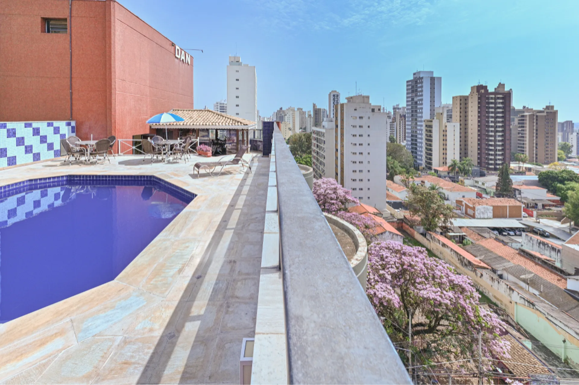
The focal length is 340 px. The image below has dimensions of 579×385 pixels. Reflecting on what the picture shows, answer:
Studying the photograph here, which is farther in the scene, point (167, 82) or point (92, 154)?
point (167, 82)

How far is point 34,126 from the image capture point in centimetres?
1193

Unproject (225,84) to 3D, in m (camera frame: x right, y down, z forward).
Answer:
(-14.61, -24.85, 77.88)

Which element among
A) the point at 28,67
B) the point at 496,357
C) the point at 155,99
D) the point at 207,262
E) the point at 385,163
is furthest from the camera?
the point at 385,163

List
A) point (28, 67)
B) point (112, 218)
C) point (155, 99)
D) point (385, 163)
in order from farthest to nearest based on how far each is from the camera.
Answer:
point (385, 163)
point (155, 99)
point (28, 67)
point (112, 218)

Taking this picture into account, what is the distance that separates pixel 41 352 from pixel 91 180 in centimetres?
811

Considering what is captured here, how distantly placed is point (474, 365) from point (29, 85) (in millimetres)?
18809

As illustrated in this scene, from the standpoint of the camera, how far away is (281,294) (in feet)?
5.46

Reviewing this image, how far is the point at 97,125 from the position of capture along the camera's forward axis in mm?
14297

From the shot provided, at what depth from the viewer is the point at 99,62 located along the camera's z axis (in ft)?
46.4

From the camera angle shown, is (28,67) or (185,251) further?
(28,67)

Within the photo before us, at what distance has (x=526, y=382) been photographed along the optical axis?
12.5 metres

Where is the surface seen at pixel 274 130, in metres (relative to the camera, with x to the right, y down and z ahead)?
(-0.23, -0.95, 5.21)

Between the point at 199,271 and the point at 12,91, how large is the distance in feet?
50.4

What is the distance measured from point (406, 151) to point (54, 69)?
6867 cm

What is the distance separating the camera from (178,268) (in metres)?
3.54

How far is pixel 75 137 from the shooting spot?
11961 millimetres

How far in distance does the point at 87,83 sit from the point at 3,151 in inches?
185

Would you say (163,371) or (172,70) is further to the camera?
(172,70)

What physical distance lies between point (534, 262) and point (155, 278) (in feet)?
107

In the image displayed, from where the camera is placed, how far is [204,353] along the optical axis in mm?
2254

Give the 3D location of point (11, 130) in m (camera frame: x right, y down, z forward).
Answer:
(-9.11, -2.05, 11.12)

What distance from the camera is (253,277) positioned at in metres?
3.30
